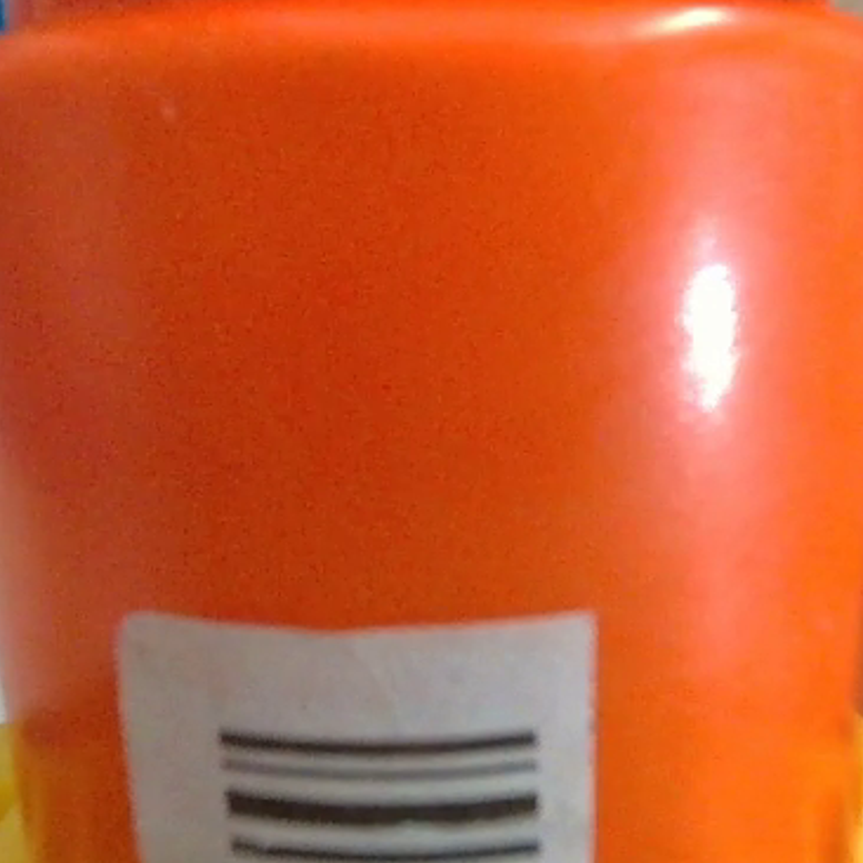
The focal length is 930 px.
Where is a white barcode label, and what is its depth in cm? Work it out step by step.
Pixel: (361, 774)
Edge pixels: (130, 781), (593, 781)
Size in pixels = 593 - 130 = 463 px
Actual size ≈ 2.5 cm
Depth = focal length * actual size / size in pixels = 930 * 2.5 / 463 = 5.0 cm
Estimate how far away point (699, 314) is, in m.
0.046
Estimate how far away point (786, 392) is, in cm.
4.9
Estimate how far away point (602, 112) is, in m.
0.043
